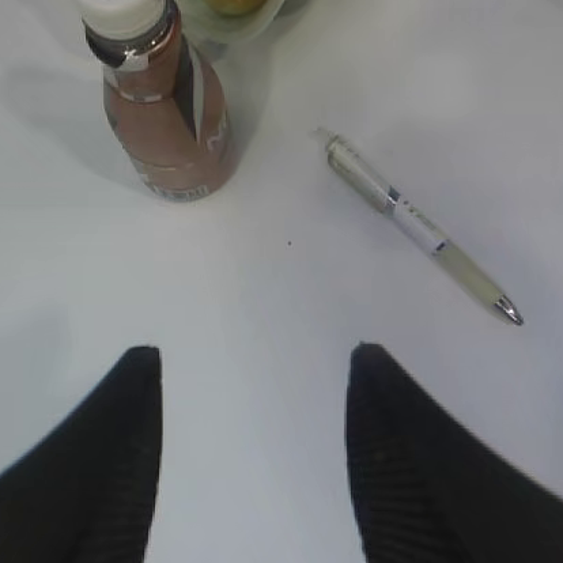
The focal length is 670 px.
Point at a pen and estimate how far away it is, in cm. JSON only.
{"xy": [344, 161], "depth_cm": 37.2}
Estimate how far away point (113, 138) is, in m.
0.399
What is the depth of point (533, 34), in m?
0.395
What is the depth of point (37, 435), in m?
0.350
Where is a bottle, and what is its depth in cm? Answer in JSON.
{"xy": [166, 113], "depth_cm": 29.0}
